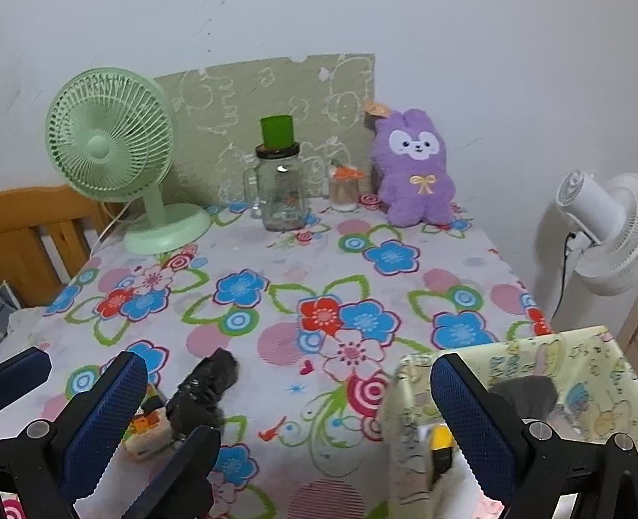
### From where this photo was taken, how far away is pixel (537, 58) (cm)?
54.0

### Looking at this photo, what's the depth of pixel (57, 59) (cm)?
48.8

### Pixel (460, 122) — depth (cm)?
62.7

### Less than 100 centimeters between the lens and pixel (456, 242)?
Yes.

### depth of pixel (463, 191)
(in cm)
70.8

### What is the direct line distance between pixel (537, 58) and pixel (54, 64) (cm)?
104.0

